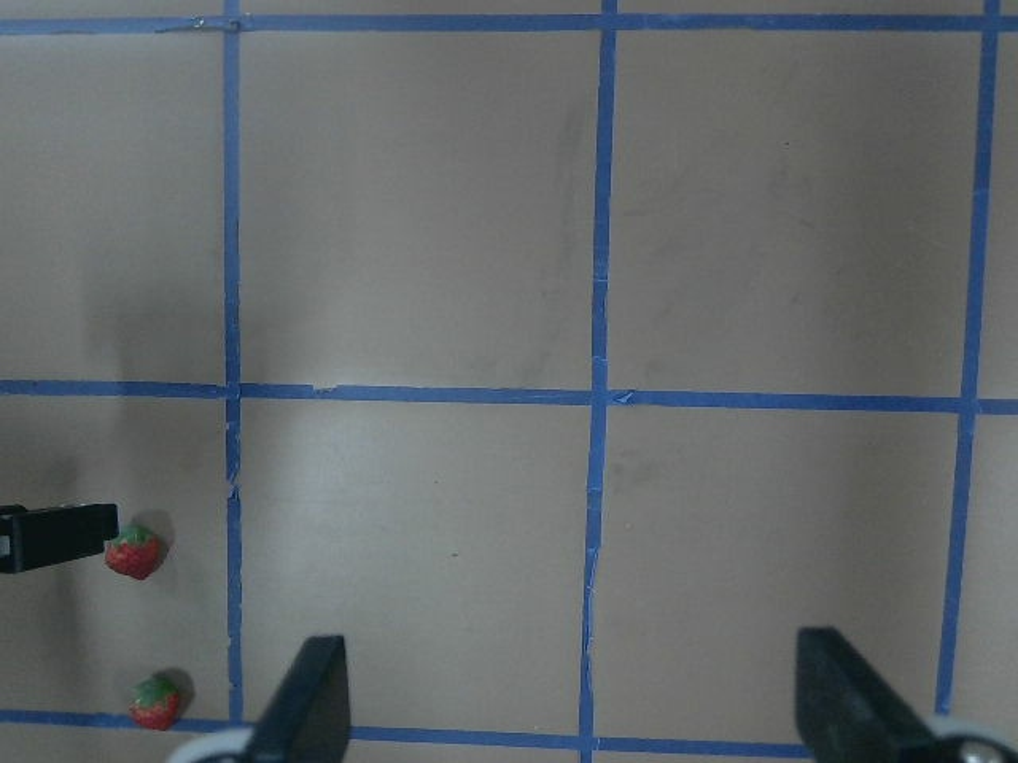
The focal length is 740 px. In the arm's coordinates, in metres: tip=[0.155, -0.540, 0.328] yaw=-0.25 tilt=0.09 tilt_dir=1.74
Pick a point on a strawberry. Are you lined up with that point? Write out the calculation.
Strawberry: pixel (132, 552)
Going straight down, the gripper lands at: (554, 460)
Offset right in the picture ≈ -0.274 m
Offset up in the picture ≈ -0.052 m
Picture right, in the arm's axes = (cos(yaw), sin(yaw)) = (cos(-0.25), sin(-0.25)) = (0.969, -0.247)
Picture up, in the arm's axes = (-sin(yaw), cos(yaw)) = (0.247, 0.969)
Move = offset right × picture right + offset up × picture up = -0.274 × (0.969, -0.247) + (-0.052) × (0.247, 0.969) = (-0.278, 0.017) m
Goal = tip + move = (0.155, -0.540) + (-0.278, 0.017) = (-0.123, -0.523) m
Distance to move = √((-0.278)² + 0.017²) = 0.279 m
Lined up (within 0.02 m)? 0.279 ≥ 0.02, so no
